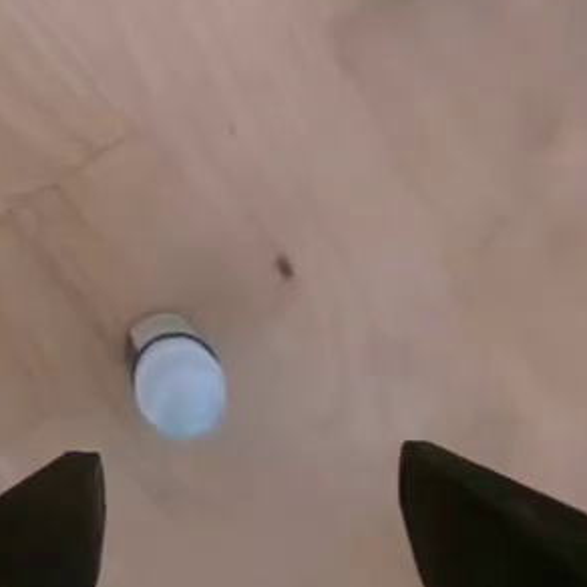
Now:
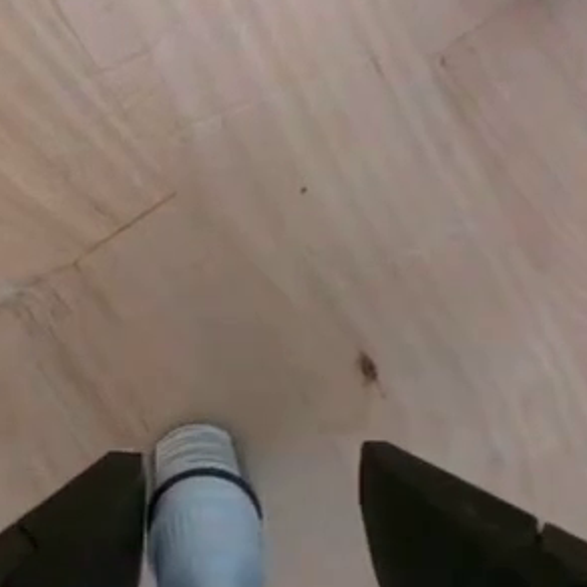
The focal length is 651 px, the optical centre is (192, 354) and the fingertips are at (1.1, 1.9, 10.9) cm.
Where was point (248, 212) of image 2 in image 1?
[192, 146]
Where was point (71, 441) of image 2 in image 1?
[55, 331]
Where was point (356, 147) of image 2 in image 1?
[274, 99]
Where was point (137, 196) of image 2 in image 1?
[106, 131]
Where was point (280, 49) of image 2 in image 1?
[216, 21]
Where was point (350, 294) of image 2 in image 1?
[271, 210]
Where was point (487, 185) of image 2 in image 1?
[372, 129]
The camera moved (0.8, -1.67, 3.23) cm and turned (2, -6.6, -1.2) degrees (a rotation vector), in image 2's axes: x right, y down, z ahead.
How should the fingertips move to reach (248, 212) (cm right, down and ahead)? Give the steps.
In image 1: (192, 146)
Lens distortion: small
Corrected for the turn = (192, 146) rotated by (-2, 6.6, 1.2) degrees = (271, 170)
Parallax in y = 170 − 212 = -42 px
Pixels from centre = 170 − 354 = -184 px
Depth = (focal length × move down − pixels from centre × move ahead) / parallax = (651 × (-1.67) − (-184) × 3.23) / (-42) = (-1087.17 − (-594.32)) / (-42) = -492.85 / (-42) = 11.7 cm
Right of the camera = (x − centre x) × depth / focal length = (248 − 192) × 11.7 / 651 = 1.0 cm
Down from the camera = (y − centre y) × depth / focal length = (212 − 354) × 11.7 / 651 = -2.6 cm
From the fingertips = (right, down, depth) − fingertips = (1.0, -2.6, 11.7) − (1.1, 1.9, 10.9) = (-0.1, -4.5, 0.8) cm
Between the fingers? no
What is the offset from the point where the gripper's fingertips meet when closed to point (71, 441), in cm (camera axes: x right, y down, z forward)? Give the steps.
In image 1: (55, 331)
Lens distortion: small
Corrected for the turn = (55, 331) rotated by (-2, 6.6, 1.2) degrees = (132, 352)
Parallax in y = 352 − 441 = -89 px
Pixels from centre = 352 − 354 = -2 px
Depth = (focal length × move down − pixels from centre × move ahead) / parallax = (651 × (-1.67) − (-2) × 3.23) / (-89) = (-1087.17 − (-6.46)) / (-89) = -1080.71 / (-89) = 12.1 cm
Right of the camera = (x − centre x) × depth / focal length = (71 − 192) × 12.1 / 651 = -2.2 cm
Down from the camera = (y − centre y) × depth / focal length = (441 − 354) × 12.1 / 651 = 1.6 cm
From the fingertips = (right, down, depth) − fingertips = (-2.2, 1.6, 12.1) − (1.1, 1.9, 10.9) = (-3.3, -0.3, 1.2) cm
Between the fingers? maybe
